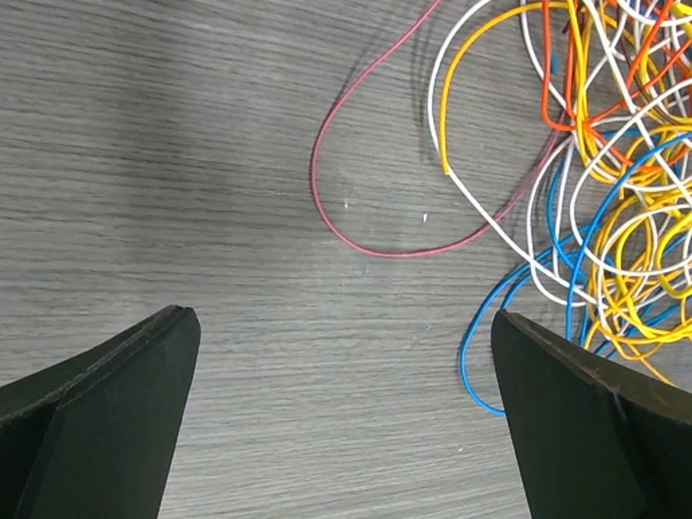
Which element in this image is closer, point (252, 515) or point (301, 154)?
point (301, 154)

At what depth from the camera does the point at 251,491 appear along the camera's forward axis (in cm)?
21.9

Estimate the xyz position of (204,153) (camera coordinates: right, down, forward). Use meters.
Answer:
(-0.045, -0.034, 0.169)

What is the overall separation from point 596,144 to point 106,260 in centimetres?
19.3

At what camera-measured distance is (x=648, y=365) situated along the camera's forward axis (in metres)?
0.28

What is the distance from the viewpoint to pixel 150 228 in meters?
0.17

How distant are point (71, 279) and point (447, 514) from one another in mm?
215

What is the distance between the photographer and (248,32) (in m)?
0.16

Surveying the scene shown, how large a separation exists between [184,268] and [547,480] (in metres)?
0.13

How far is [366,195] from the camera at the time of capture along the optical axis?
0.20 m

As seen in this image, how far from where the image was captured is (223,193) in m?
0.17

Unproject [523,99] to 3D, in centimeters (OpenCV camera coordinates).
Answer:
(7.1, -6.4, 20.8)

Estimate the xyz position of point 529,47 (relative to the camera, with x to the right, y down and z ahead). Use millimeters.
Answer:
(70, -81, 199)

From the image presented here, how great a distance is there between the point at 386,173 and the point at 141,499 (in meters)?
0.13

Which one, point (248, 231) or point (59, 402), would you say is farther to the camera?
point (248, 231)

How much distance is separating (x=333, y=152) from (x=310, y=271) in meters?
0.04

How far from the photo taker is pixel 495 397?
256mm

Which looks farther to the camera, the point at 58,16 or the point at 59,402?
the point at 58,16

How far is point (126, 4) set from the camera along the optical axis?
0.486 ft

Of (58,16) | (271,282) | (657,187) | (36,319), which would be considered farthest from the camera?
(657,187)

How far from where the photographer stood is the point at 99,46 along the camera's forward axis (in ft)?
0.49

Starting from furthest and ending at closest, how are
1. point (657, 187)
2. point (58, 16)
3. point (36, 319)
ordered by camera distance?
point (657, 187) → point (36, 319) → point (58, 16)

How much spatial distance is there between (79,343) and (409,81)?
0.472ft
